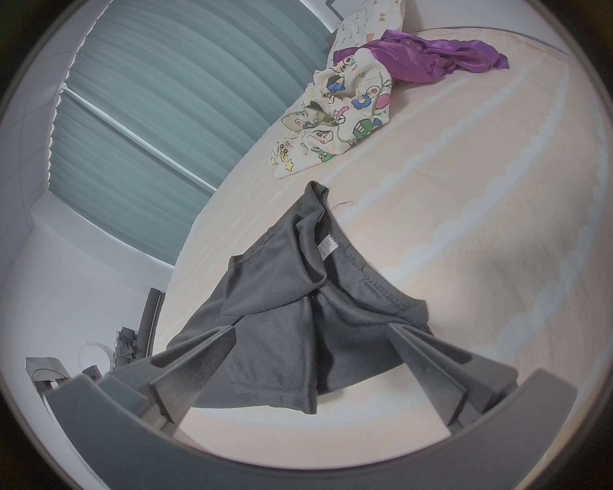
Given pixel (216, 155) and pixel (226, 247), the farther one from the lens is pixel (216, 155).
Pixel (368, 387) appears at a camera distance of 3 in.
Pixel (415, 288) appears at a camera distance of 4 in.
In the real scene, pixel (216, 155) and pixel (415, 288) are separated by 68 in, point to point.
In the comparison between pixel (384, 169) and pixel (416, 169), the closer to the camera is pixel (416, 169).
